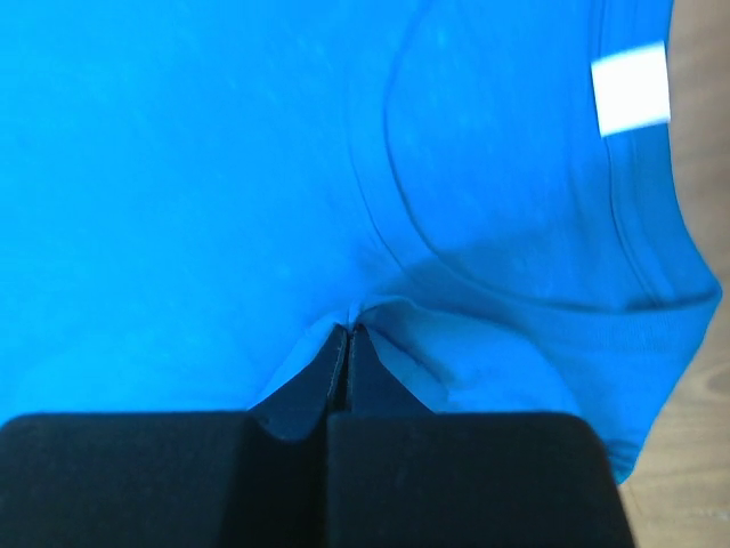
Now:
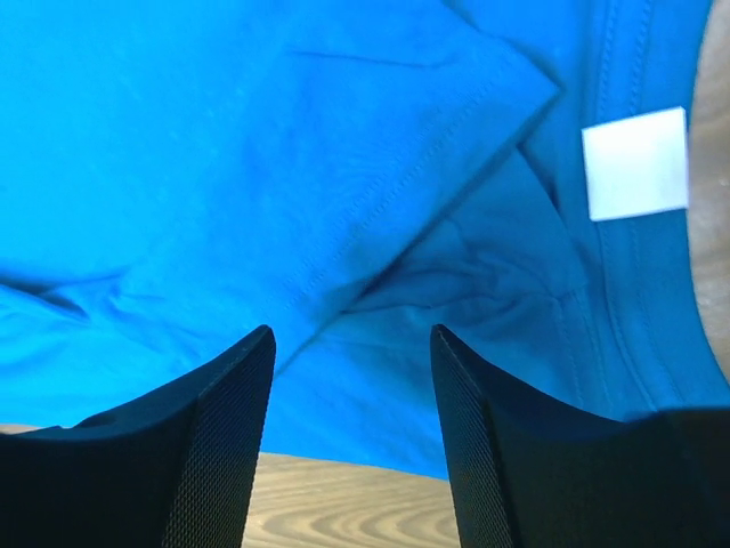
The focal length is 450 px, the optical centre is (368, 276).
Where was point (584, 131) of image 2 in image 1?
[593, 67]
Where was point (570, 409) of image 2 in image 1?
on the gripper
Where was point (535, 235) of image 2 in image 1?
[555, 152]
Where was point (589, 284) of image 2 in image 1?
[598, 188]
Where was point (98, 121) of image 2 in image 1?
[148, 71]
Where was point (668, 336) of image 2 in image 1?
[658, 226]
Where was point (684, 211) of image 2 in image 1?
[666, 125]
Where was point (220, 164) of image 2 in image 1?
[274, 107]
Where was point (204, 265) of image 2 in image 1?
[248, 205]
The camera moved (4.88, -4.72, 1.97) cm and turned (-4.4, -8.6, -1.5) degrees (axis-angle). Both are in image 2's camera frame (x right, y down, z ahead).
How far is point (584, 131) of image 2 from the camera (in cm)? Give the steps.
In image 1: (593, 67)
Lens distortion: small
Without the rotation = (593, 67) rotated by (4.4, 8.6, 1.5) degrees = (704, 8)
Parallax in y = 8 − 131 = -123 px
Pixels from centre = 8 − 276 = -268 px
Depth = (focal length × move down − pixels from centre × move ahead) ÷ parallax = (450 × (-4.72) − (-268) × 1.97) ÷ (-123) = (-2124 − (-527.96)) ÷ (-123) = -1596.04 ÷ (-123) = 13.0 cm
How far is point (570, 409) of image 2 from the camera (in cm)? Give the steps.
In image 1: it moves with the camera, so can't triangulate
Estimated depth ≈ 8.0 cm
